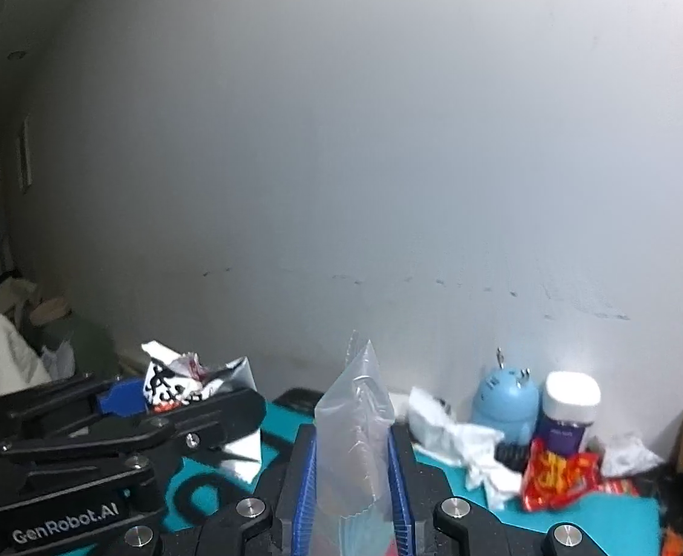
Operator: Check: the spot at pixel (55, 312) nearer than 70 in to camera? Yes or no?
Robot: yes
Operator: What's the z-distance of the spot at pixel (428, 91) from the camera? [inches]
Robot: I'd say 15.9 in.
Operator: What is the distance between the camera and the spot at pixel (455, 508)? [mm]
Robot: Somewhere near 67 mm.
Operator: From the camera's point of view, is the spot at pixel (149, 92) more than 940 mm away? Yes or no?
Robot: no
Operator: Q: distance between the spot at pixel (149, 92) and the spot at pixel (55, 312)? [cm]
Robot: Straight line: 112.9 cm.
